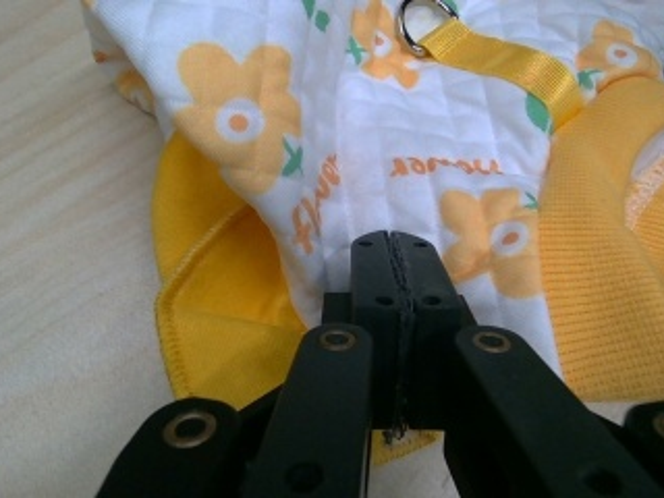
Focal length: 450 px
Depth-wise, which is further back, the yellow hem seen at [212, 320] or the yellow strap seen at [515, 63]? The yellow strap
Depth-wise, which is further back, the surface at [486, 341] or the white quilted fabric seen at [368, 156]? The white quilted fabric seen at [368, 156]
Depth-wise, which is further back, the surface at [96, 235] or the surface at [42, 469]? The surface at [96, 235]
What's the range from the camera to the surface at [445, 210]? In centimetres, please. About 10.1cm
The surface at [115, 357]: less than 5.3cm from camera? No
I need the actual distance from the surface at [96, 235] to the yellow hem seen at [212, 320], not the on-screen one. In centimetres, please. About 4.7cm
